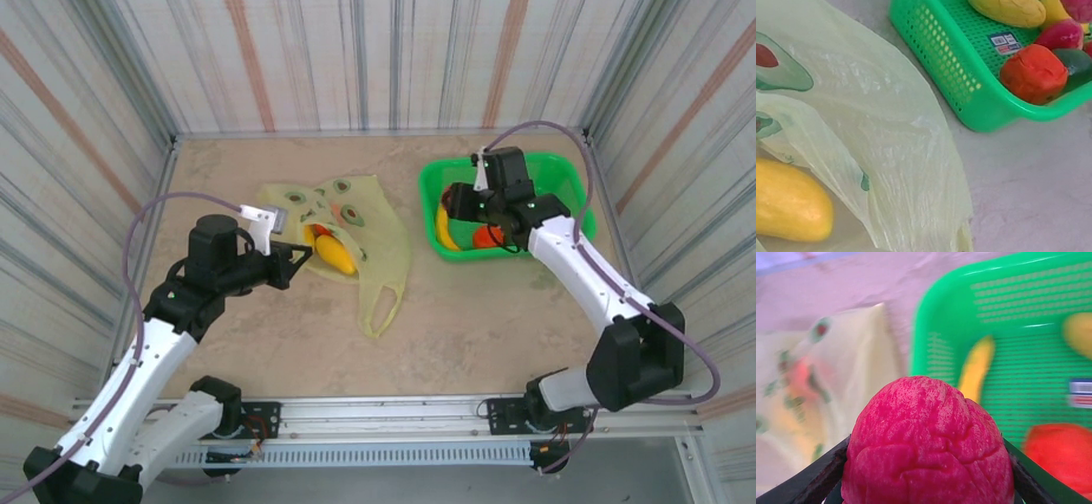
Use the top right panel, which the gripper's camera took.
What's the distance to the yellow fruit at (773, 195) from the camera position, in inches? It's roughly 10.8 inches from the lens.
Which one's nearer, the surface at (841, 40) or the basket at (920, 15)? The surface at (841, 40), it seems.
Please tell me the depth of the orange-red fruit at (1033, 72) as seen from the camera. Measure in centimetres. Roughly 46.4 centimetres.
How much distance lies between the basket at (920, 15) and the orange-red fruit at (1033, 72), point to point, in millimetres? Around 144 millimetres.
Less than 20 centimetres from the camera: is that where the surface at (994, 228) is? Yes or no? no
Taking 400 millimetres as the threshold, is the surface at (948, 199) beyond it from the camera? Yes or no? no
